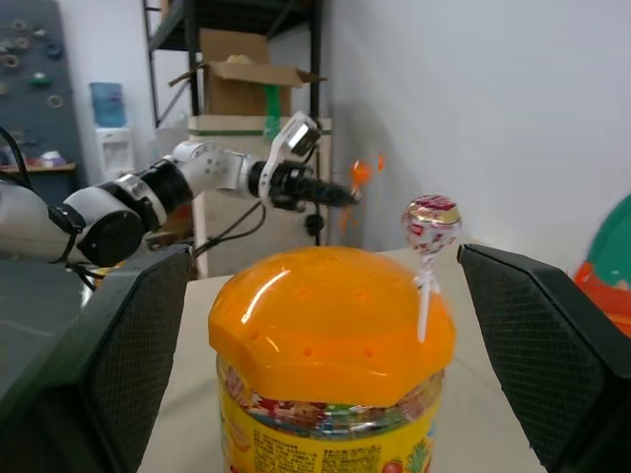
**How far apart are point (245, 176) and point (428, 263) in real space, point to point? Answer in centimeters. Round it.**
33 cm

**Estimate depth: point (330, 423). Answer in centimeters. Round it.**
19 cm

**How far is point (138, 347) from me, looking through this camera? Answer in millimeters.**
68 mm

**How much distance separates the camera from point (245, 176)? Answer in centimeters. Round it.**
47 cm

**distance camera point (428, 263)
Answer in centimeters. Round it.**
18 cm

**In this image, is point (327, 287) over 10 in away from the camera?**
no

